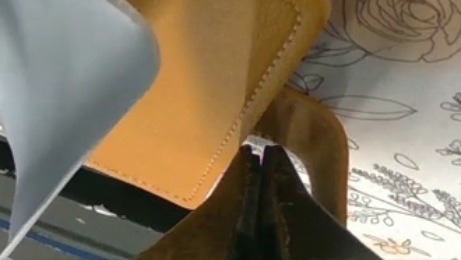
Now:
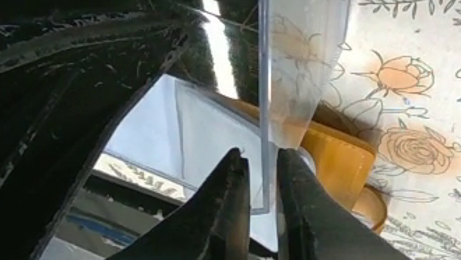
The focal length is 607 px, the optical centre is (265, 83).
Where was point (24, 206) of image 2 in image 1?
moved
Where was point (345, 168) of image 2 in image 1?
[253, 41]
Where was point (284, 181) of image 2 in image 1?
moved
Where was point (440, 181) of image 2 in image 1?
[435, 76]
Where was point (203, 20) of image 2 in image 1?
out of view
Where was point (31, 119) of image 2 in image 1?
moved
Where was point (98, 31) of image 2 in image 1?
moved
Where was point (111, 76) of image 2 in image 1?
moved
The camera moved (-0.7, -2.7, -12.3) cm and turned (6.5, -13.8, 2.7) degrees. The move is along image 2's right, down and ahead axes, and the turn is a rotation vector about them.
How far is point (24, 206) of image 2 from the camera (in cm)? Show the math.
Match in image 1: it moved, so can't triangulate
Depth by eye ≈ 12.6 cm
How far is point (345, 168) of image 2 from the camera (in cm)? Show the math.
Match in image 1: (253, 41)
Lens distortion: small
Without the rotation = (253, 41) rotated by (-6.5, 13.8, -2.7) degrees = (401, 107)
Shift in y = 107 − 168 = -61 px
Pixels from centre = 107 − 83 = 24 px
Depth = (focal length × move down − pixels from centre × move ahead) ÷ shift = (607 × (-2.7) − 24 × (-12.3)) ÷ (-61) = (-1638.9 − (-295.2)) ÷ (-61) = -1343.7 ÷ (-61) = 22.0 cm
